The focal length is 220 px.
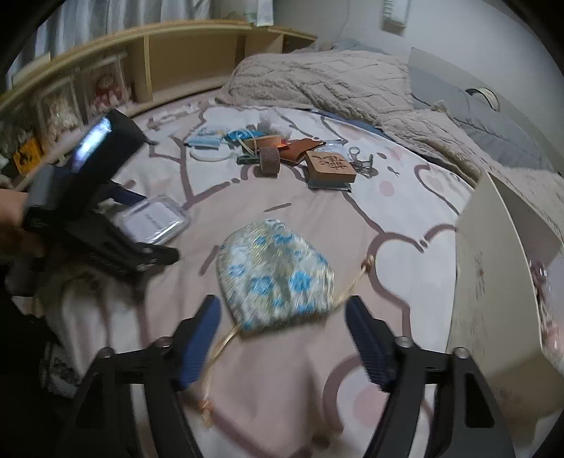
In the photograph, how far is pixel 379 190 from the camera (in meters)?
0.309

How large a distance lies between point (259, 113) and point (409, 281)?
0.488m

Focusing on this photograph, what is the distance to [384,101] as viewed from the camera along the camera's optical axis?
54.4 cm

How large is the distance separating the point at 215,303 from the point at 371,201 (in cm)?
25.8

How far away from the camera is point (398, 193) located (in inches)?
12.29

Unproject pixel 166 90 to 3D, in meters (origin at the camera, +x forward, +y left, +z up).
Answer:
(0.636, 0.482, 0.625)

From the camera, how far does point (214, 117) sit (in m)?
0.430

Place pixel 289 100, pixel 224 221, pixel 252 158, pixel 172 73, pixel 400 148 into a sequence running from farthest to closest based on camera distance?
pixel 172 73 → pixel 289 100 → pixel 400 148 → pixel 252 158 → pixel 224 221

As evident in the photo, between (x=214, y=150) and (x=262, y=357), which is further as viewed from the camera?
(x=214, y=150)

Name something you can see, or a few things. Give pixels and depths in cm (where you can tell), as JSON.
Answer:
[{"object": "white shoe box", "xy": [494, 282]}, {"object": "bedsheet", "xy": [405, 197], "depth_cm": 30.6}, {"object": "floral pouch", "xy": [275, 275], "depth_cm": 17.7}, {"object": "drawstring", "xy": [219, 352], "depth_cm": 14.4}]

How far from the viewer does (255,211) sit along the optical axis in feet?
0.819

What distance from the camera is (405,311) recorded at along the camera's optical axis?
179 millimetres

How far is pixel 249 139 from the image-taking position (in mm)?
347

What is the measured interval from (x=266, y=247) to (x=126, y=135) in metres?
0.150

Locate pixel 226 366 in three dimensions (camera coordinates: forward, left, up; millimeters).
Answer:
(138, 42, -91)

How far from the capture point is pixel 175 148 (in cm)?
33.0

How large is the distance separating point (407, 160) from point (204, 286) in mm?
445

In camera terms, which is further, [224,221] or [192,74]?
[192,74]
